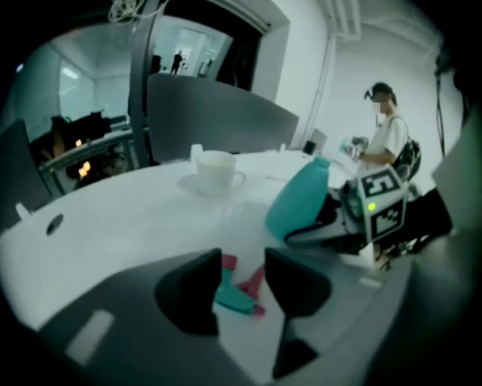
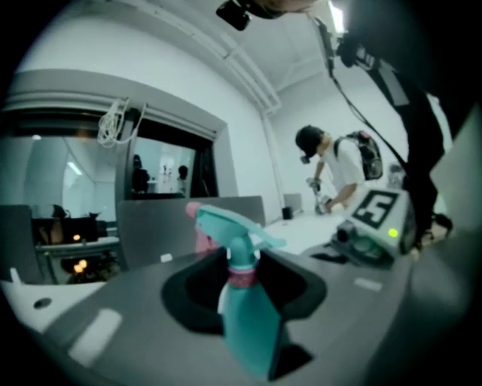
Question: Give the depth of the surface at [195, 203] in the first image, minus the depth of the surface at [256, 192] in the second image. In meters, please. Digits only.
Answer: -0.977

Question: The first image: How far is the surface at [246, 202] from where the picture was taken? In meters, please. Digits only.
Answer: 0.247

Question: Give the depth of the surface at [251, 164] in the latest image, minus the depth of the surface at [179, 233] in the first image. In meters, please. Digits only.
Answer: 1.066

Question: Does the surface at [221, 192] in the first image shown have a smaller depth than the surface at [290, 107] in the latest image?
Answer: yes

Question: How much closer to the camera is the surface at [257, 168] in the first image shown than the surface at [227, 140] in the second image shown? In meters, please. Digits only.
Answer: 0.594

